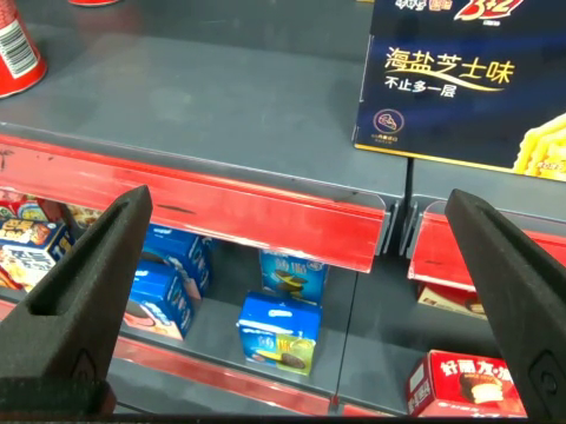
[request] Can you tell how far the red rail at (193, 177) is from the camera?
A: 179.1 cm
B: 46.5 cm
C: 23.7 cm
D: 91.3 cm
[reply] C
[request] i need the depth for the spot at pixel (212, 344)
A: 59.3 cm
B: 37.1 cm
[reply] A
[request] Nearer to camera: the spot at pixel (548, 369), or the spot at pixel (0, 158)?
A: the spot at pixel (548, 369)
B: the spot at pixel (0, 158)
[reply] A
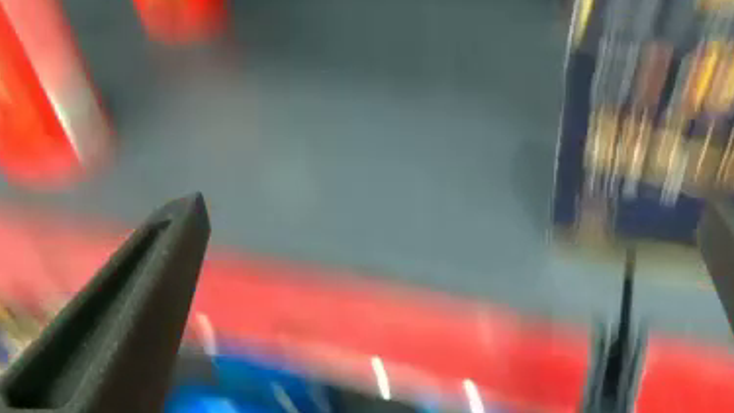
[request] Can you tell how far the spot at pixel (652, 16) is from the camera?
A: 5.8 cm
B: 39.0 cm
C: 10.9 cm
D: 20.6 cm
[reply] D
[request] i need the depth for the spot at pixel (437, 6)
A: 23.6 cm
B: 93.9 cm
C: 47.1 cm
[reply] C
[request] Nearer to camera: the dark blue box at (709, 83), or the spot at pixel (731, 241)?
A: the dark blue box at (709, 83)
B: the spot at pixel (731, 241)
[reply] B
